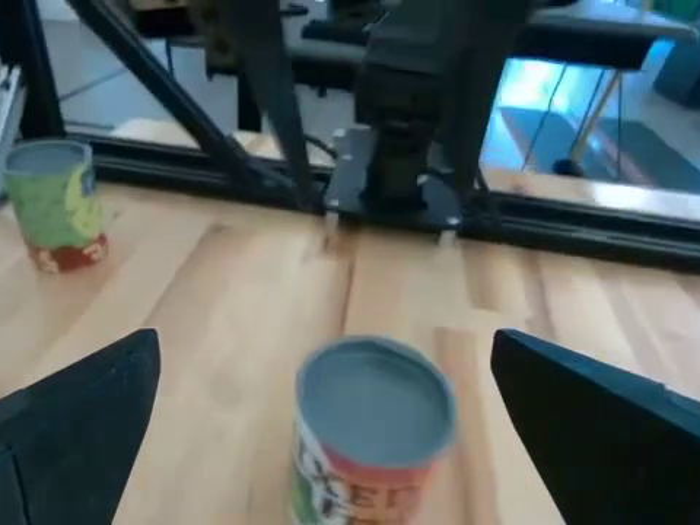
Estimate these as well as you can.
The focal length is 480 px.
Question: How much farther forward along the gripper's pointing direction is the can at 376,406 than the fingertips? A rough figure will do.
Answer: 6 centimetres

Question: Estimate the sideways and vertical offset of the can at 376,406 from the gripper's line of sight. A rough figure will do.
Answer: Right 2 centimetres; down 6 centimetres

